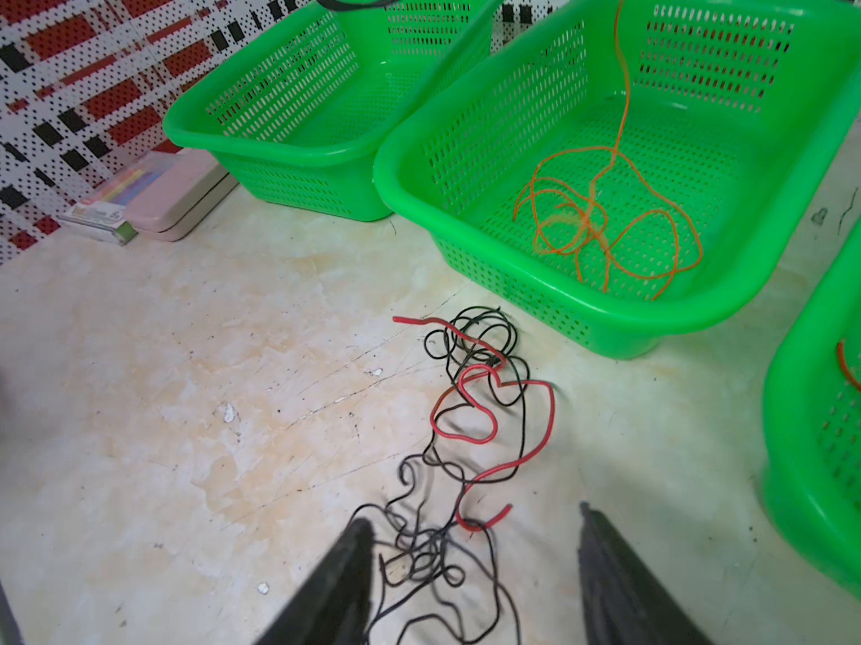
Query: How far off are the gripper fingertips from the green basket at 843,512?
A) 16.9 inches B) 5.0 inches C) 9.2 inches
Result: B
